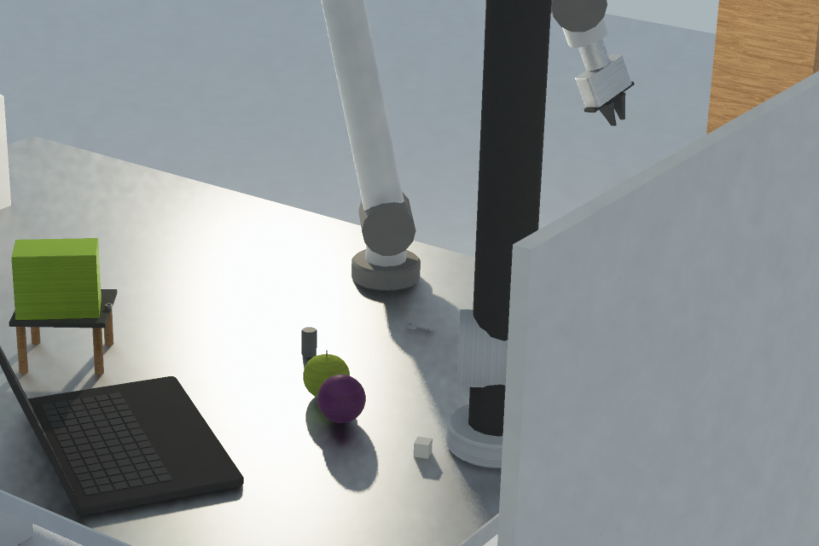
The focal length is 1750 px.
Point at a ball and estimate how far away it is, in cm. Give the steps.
Position in the image: (341, 398)
Edges: (317, 398), (365, 398)
Span in pixels = 365 - 317 = 48 px
Physical span ≈ 6.5 cm
Depth = focal length × physical span / span in pixels = 1750 × 6.5 / 48 = 237.0 cm
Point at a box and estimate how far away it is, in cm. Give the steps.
Position in the image: (56, 279)
Edges: (12, 280), (99, 277)
Span in pixels = √((99 - 12)² + (280 - 277)²) = 87 px
Physical span ≈ 12.0 cm
Depth = focal length × physical span / span in pixels = 1750 × 12.0 / 87 = 241.4 cm
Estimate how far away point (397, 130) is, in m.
5.824
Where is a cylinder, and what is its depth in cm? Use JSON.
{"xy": [309, 342], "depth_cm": 258.9}
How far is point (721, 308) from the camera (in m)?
2.063
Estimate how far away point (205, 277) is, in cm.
287.0
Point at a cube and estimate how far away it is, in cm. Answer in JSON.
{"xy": [422, 447], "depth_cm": 232.0}
